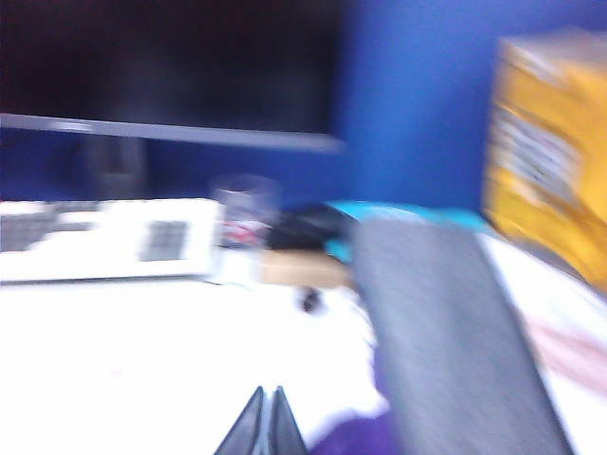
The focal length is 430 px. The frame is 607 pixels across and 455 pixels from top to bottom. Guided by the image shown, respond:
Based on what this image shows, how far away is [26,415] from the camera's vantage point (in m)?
0.352

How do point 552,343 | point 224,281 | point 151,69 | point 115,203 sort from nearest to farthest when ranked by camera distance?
point 552,343, point 151,69, point 224,281, point 115,203

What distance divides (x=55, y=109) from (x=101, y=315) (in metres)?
0.245

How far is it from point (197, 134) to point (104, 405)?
30.4 cm

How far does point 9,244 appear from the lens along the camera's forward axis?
0.523 meters

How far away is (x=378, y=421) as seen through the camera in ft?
0.977

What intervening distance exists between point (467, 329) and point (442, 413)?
3.32 inches

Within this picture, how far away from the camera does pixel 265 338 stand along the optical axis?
1.482 feet

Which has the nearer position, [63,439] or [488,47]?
[63,439]

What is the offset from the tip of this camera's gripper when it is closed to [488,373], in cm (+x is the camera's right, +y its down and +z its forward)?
(13.2, 6.4, 20.0)

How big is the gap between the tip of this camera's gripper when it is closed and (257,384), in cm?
31.9

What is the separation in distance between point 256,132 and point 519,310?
0.337 m

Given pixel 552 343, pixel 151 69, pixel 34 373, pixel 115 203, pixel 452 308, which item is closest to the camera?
pixel 552 343

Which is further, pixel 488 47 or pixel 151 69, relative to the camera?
pixel 488 47

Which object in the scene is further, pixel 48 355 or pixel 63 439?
pixel 48 355

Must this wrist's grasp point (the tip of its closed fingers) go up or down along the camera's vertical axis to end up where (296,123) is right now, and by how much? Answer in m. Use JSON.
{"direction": "up", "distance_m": 0.158}

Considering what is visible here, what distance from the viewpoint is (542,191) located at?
1.686 ft

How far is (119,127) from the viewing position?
0.513 m

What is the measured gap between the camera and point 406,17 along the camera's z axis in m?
0.540

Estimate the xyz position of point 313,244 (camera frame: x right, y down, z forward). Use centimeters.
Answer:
(0.6, 2.3, 55.8)

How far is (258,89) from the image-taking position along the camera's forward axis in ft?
1.616

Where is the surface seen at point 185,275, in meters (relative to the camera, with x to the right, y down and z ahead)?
(-0.160, 0.064, 0.558)

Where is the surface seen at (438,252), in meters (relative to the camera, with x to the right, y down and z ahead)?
(0.125, 0.026, 0.416)

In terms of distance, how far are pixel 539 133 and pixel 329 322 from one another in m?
0.319

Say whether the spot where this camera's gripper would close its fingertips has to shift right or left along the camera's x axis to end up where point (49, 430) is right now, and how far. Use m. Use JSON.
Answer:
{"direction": "left", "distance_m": 0.196}

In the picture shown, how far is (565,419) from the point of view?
24.4cm

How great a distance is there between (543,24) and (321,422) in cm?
53.5
